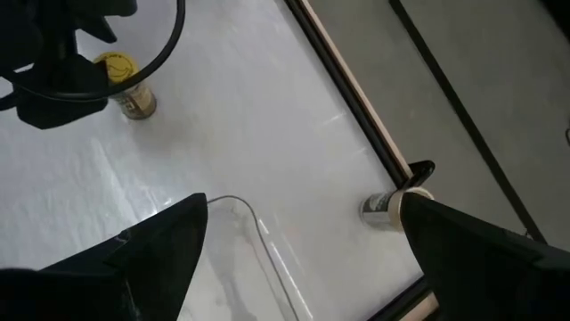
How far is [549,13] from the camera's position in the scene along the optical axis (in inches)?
74.58

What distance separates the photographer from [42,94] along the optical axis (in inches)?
8.44

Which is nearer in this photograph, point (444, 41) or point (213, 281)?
point (213, 281)

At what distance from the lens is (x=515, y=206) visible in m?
1.547

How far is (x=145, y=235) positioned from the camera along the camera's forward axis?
72mm

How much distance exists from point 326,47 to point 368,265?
1.221 ft

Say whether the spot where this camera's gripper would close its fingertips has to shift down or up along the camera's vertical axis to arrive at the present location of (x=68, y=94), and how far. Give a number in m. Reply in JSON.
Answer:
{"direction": "up", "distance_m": 0.069}

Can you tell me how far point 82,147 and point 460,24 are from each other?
6.703 ft

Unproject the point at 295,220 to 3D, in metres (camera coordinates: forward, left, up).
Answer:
(0.451, -0.019, -0.094)

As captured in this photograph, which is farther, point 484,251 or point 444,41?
point 444,41

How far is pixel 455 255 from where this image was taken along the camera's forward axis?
0.079 metres

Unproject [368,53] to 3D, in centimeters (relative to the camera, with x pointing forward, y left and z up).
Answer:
(154.5, -45.6, 57.2)

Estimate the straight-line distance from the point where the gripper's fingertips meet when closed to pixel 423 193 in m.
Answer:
0.308

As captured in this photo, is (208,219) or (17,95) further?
(208,219)

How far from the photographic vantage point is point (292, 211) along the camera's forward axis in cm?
45.3

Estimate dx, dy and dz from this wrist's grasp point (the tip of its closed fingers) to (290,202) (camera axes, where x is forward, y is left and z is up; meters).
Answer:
(0.346, -0.002, -0.048)

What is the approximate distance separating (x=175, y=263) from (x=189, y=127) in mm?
389

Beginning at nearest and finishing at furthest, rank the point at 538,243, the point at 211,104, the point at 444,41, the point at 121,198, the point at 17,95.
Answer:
the point at 538,243
the point at 17,95
the point at 121,198
the point at 211,104
the point at 444,41

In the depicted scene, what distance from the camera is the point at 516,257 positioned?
0.201 feet

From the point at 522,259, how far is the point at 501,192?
1.873 metres

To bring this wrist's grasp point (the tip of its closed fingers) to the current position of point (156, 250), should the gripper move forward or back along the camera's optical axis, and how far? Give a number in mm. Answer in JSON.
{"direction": "back", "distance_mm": 38}

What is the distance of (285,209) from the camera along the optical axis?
0.451 metres

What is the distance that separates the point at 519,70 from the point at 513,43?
0.612 feet

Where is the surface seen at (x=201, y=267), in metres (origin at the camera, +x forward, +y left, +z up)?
(0.408, 0.115, -0.152)

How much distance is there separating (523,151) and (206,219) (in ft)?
6.774

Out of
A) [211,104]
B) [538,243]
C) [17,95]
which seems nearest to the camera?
[538,243]

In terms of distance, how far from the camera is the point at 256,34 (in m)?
0.497
